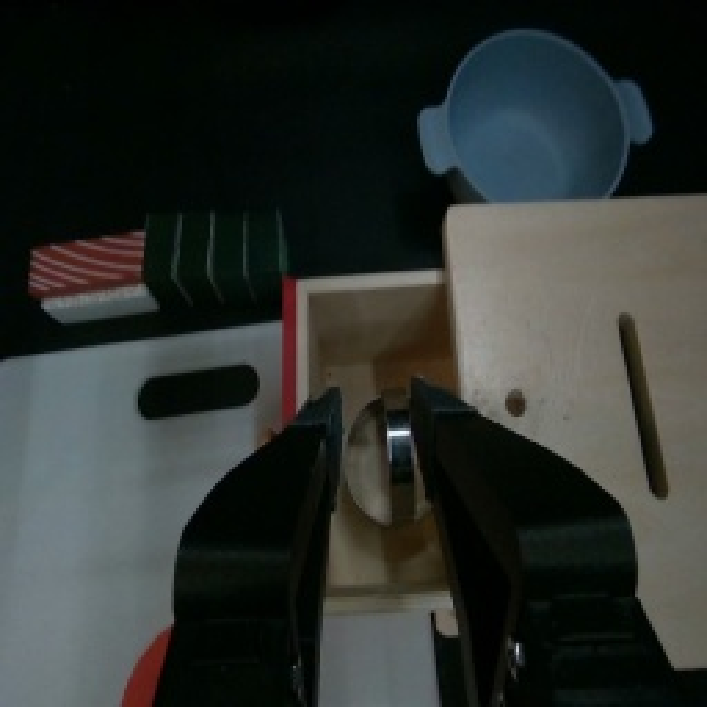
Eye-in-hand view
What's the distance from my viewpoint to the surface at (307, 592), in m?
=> It's roughly 0.105 meters from the lens.
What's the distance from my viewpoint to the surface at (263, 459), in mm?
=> Estimated at 95 millimeters.
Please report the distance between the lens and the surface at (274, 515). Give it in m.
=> I'd estimate 0.077 meters.
